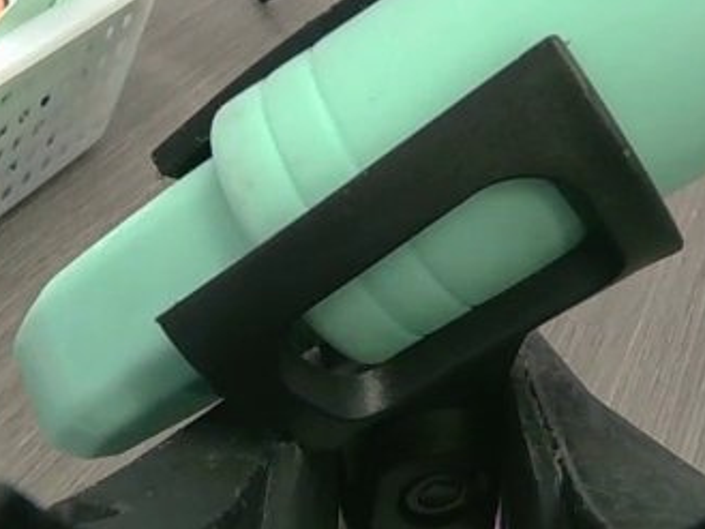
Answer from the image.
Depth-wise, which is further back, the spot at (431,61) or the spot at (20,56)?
spot at (20,56)
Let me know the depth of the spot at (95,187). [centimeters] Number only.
38.4
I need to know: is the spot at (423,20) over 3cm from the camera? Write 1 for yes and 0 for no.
1
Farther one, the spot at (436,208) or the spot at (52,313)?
spot at (52,313)
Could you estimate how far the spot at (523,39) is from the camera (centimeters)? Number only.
7.5
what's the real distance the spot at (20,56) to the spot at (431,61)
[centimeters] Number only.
21.4
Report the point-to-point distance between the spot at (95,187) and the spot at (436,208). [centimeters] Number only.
32.7
